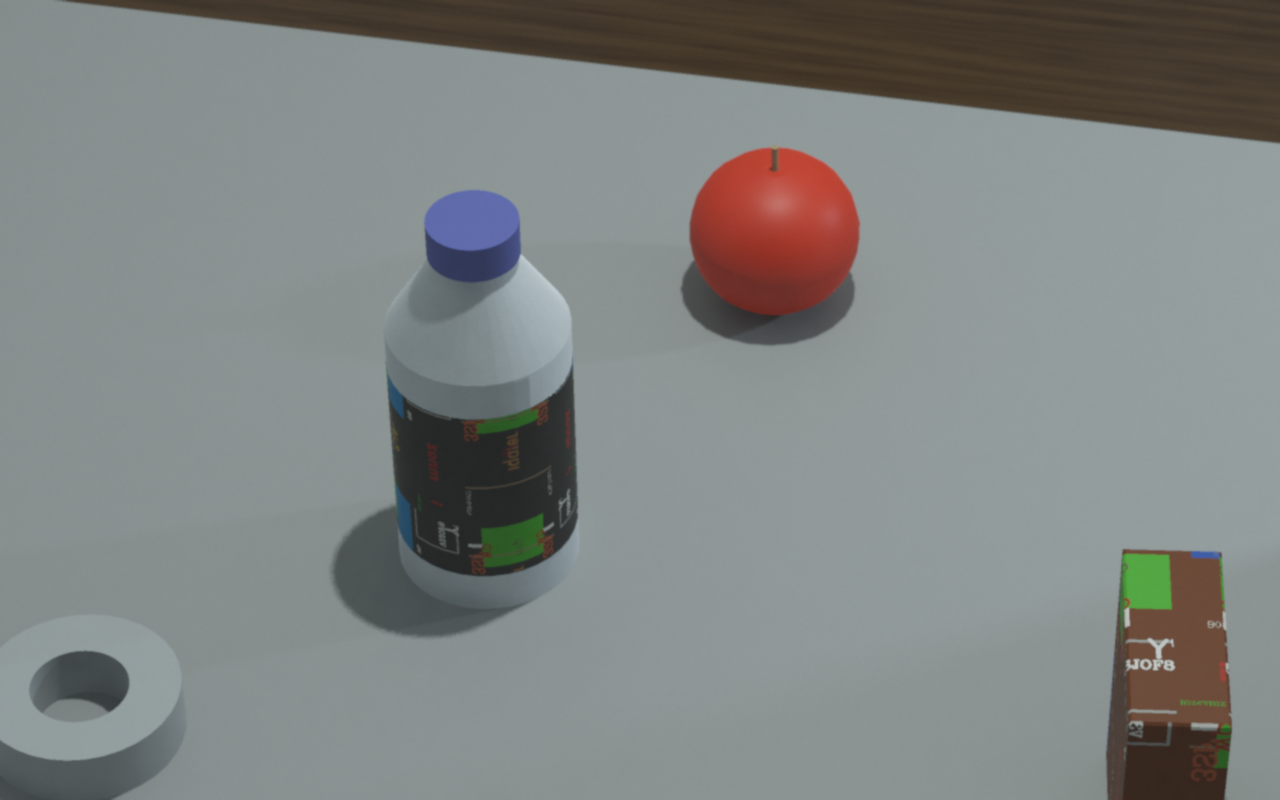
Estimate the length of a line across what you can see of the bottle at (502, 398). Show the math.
Actual size ≈ 5.9 cm
Edges: (389, 403), (573, 395)
Size in pixels = √((573 - 389)² + (403 - 395)²) = 184 px
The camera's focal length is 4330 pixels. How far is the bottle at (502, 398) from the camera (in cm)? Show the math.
Distance = focal length × actual size / size in pixels = 4330 × 5.9 / 184 = 138.8 cm
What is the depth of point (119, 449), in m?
1.49
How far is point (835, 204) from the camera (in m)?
1.51
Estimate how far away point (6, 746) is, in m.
1.36
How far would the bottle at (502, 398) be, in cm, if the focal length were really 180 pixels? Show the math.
Distance = focal length × actual size / size in pixels = 180 × 5.9 / 184 = 5.8 cm
